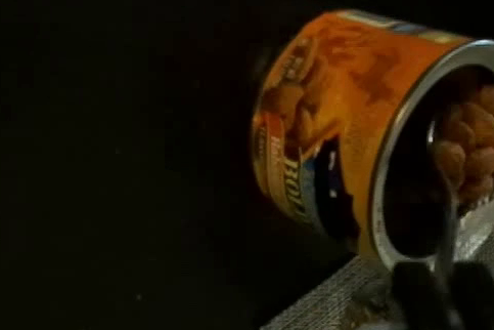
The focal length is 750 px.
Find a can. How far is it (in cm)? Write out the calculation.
Location: (343, 106)
Edges: (321, 233), (428, 28)
Span in pixels = √((428 - 321)² + (233 - 28)²) = 231 px
Physical span ≈ 6.8 cm
Distance from the camera = focal length · physical span / span in pixels = 750 · 6.8 / 231 = 22.1 cm
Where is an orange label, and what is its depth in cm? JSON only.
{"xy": [357, 59], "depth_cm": 21.8}
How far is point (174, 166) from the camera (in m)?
0.25
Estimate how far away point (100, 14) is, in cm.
21.3
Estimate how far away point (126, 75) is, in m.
0.23
